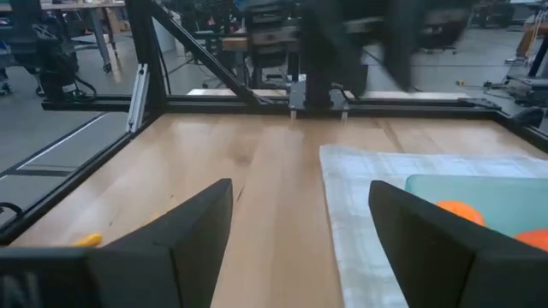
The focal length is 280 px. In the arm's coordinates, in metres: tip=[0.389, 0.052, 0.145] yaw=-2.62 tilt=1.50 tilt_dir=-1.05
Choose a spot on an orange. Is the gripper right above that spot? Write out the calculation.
Orange: at (532, 235)
Where the gripper would land: below the picture
Error right in the picture ≈ 0.221 m
Error up in the picture ≈ 0.101 m
Picture right, in the arm's axes = (cos(yaw), sin(yaw)) = (cos(-2.62), sin(-2.62)) = (-0.867, -0.498)
Picture up, in the arm's axes = (-sin(yaw), cos(yaw)) = (0.498, -0.867)
Move = error right · picture right + error up · picture up = 0.221 · (-0.867, -0.498) + 0.101 · (0.498, -0.867) = (-0.141, -0.198) m
Target = tip + move = (0.389, 0.052) + (-0.141, -0.198) = (0.248, -0.146) m
Length of the move = √((-0.141)² + (-0.198)²) = 0.243 m
Lined up (within 0.02 m)? 0.243 ≥ 0.02, so no
